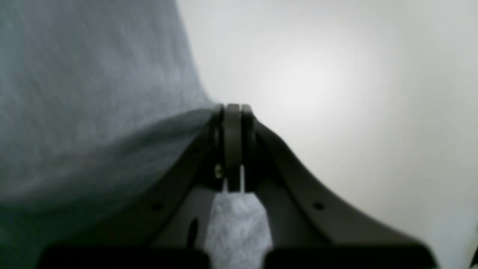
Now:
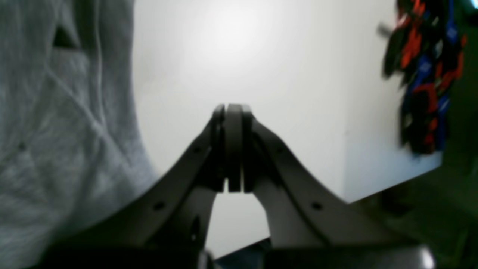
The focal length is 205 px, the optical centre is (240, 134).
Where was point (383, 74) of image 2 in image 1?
out of view
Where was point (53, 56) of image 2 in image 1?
out of view
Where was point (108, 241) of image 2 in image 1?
on the gripper
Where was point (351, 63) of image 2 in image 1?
out of view
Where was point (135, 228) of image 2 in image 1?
on the gripper
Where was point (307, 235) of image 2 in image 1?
on the gripper
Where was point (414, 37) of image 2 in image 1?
out of view
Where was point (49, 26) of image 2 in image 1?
out of view
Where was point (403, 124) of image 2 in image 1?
out of view
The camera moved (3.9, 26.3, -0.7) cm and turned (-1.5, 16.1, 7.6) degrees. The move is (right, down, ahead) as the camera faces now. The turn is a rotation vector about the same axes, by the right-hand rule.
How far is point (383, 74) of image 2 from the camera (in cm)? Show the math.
In image 1: out of view, so can't triangulate
Depth ≈ 37.6 cm
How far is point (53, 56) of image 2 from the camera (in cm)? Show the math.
In image 1: out of view, so can't triangulate
Depth ≈ 12.8 cm
